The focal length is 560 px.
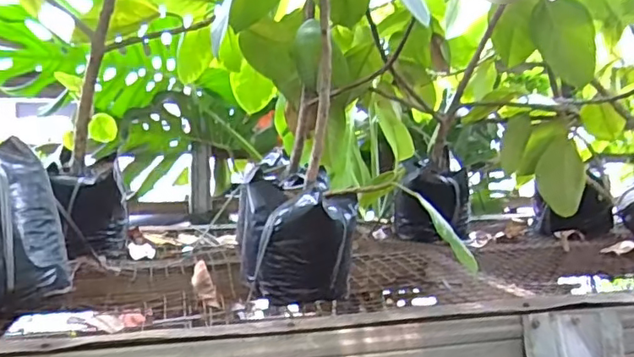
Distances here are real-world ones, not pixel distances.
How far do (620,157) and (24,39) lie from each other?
2.11 metres

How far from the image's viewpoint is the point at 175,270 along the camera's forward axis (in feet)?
2.98

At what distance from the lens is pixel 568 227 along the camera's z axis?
1.29m

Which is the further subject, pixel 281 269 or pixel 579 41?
pixel 579 41

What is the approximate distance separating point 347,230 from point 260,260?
12.3cm

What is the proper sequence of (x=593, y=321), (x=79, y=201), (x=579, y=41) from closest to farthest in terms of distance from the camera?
(x=593, y=321) < (x=79, y=201) < (x=579, y=41)

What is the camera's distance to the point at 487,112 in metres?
1.18

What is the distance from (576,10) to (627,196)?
0.58m

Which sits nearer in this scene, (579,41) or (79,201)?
(79,201)

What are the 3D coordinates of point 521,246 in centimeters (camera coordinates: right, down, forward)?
(42.8, 14.2, 116.6)

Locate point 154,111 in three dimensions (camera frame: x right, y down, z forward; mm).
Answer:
(-497, -205, 1703)

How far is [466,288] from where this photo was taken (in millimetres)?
828

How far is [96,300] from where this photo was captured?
0.85 metres

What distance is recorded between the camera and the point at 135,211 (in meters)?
1.76

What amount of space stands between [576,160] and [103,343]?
982 mm

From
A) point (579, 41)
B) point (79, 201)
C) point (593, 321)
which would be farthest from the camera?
point (579, 41)

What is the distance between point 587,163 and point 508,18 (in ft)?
1.26

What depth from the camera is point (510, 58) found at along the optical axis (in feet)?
3.77

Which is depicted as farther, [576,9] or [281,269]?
[576,9]

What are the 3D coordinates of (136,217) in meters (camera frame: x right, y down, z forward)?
(-0.568, 0.124, 1.754)

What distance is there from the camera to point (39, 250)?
2.111 feet

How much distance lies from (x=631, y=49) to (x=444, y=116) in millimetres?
722

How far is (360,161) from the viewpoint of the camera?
1.65 m
